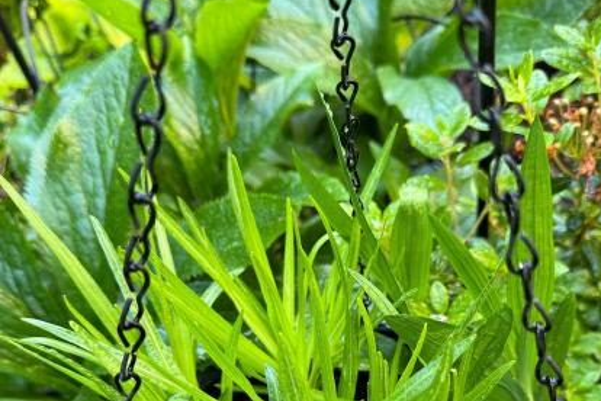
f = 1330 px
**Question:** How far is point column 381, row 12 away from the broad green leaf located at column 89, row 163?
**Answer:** They're about 389 millimeters apart.

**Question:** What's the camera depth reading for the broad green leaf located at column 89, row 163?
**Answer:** 1027 millimeters.

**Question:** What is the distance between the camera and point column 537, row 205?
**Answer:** The camera is 824 millimeters from point column 537, row 205.

